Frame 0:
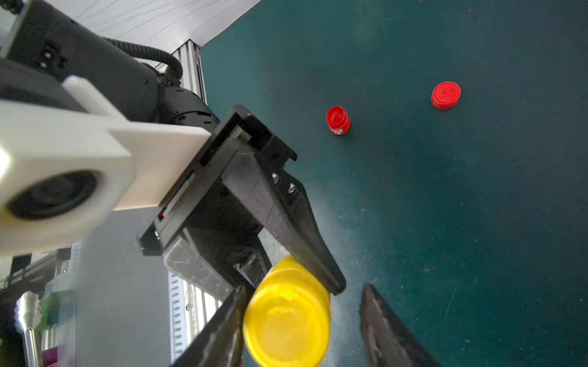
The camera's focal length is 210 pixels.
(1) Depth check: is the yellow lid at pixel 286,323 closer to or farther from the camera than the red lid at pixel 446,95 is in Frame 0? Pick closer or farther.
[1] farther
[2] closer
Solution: 2
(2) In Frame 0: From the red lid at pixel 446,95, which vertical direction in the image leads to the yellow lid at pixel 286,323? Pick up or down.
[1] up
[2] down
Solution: 2
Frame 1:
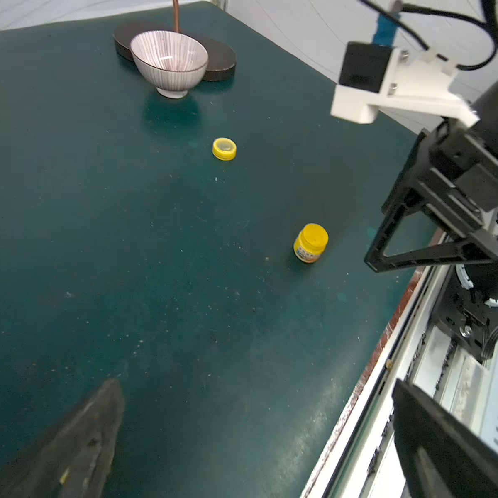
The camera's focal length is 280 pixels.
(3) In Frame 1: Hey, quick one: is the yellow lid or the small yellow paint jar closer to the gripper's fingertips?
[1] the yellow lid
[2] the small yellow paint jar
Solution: 2
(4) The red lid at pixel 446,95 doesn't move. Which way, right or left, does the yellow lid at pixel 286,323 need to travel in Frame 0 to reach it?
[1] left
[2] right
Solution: 2
